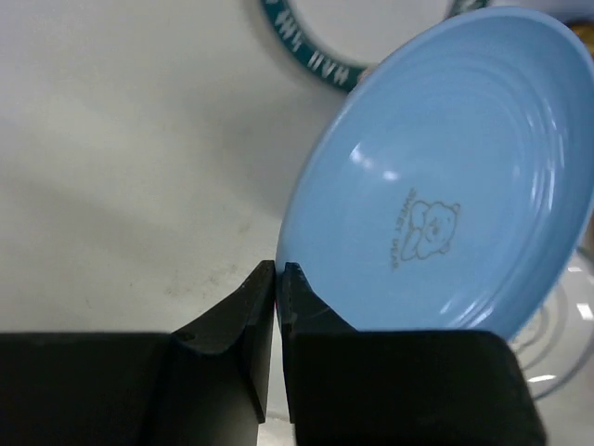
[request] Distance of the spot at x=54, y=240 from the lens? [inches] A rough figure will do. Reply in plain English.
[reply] The depth is 11 inches.
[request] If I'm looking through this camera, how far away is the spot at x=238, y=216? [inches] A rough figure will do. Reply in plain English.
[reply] The camera is 12 inches from the spot at x=238, y=216.
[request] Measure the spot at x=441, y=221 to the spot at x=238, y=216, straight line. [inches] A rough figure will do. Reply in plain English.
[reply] I get 6 inches.
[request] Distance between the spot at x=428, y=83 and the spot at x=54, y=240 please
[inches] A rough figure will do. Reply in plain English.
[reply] roughly 11 inches
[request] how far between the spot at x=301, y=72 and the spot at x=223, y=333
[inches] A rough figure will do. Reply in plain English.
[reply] Just about 10 inches.
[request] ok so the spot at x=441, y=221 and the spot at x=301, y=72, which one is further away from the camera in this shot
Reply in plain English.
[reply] The spot at x=301, y=72 is further away.
